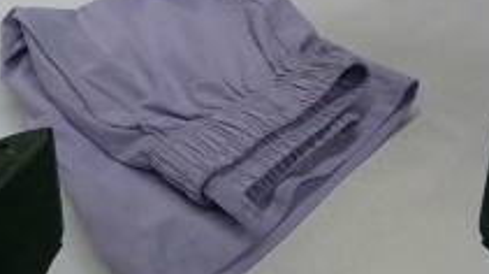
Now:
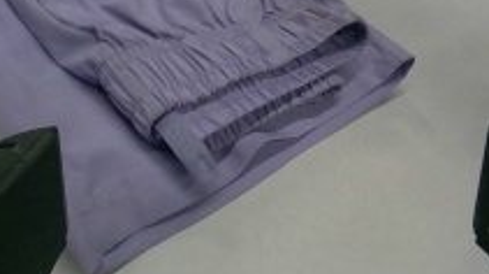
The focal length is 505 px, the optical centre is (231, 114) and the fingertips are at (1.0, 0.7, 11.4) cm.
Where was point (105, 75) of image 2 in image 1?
[155, 160]
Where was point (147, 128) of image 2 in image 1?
[197, 194]
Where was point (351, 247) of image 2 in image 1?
[398, 258]
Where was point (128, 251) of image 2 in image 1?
out of view
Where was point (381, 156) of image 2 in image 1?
[410, 173]
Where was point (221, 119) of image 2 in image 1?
[256, 173]
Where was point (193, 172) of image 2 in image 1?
[242, 221]
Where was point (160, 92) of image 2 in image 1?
[201, 162]
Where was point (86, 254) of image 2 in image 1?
out of view
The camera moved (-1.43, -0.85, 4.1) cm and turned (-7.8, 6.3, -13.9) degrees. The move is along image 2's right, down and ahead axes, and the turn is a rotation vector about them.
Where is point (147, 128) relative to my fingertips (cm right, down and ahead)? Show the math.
Match in image 1: (197, 194)
Lens distortion: small, but the point shifts too little to triangulate reliably
Depth by eye ≈ 19.9 cm
Right of the camera = (x − centre x) × depth / focal length = (147 − 231) × 19.9 / 505 = -3.3 cm
Down from the camera = (y − centre y) × depth / focal length = (128 − 114) × 19.9 / 505 = 0.6 cm
From the fingertips = (right, down, depth) − fingertips = (-3.3, 0.6, 19.9) − (1.0, 0.7, 11.4) = (-4.3, -0.1, 8.5) cm
Would closing now pinch that exact spot? no
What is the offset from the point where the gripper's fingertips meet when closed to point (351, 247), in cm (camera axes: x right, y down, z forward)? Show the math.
Match in image 1: (398, 258)
Lens distortion: small
Without the rotation = (398, 258) rotated by (7.8, -6.3, 13.9) degrees = (306, 211)
Shift in x = 306 − 351 = -45 px
Pixels from centre = 306 − 231 = 75 px
Depth = (focal length × move right − pixels from centre × move ahead) / shift = (505 × (-1.43) − 75 × 4.1) / (-45) = (-722.15 − 307.5) / (-45) = -1029.65 / (-45) = 22.9 cm
Right of the camera = (x − centre x) × depth / focal length = (351 − 231) × 22.9 / 505 = 5.4 cm
Down from the camera = (y − centre y) × depth / focal length = (247 − 114) × 22.9 / 505 = 6.0 cm
From the fingertips = (right, down, depth) − fingertips = (5.4, 6.0, 22.9) − (1.0, 0.7, 11.4) = (4.4, 5.3, 11.5) cm
Would closing now pinch that exact spot? no
